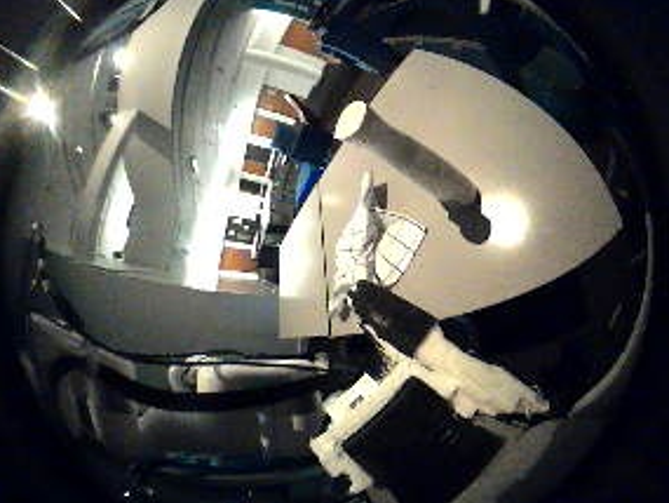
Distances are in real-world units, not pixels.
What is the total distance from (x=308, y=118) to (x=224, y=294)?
405.4cm

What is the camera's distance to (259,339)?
6.969 ft

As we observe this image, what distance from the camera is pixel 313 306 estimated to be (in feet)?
2.644

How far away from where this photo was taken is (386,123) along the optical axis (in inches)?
7.17

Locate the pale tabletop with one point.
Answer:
(519,118)

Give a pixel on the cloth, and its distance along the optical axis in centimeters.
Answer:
[357,243], 51.2 centimeters

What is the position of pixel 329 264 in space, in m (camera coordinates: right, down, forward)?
(-0.019, 0.054, 0.729)

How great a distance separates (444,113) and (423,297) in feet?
1.460

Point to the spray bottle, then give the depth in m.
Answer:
[407, 165], 0.221 m

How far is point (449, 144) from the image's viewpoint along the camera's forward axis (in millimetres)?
319

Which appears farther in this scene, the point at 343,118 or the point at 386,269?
the point at 386,269

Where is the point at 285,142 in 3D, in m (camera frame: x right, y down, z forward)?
(-0.792, -1.792, 2.555)

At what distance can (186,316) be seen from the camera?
5.438 feet

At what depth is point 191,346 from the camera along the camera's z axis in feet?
5.296

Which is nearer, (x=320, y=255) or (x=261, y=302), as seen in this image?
(x=320, y=255)

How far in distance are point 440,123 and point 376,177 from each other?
0.839 feet

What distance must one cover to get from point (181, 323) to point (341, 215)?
2316mm

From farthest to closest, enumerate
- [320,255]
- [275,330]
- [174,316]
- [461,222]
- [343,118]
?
[275,330] > [174,316] > [320,255] > [461,222] > [343,118]

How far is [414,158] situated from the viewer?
21.1 cm

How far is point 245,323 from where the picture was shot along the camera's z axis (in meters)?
2.065
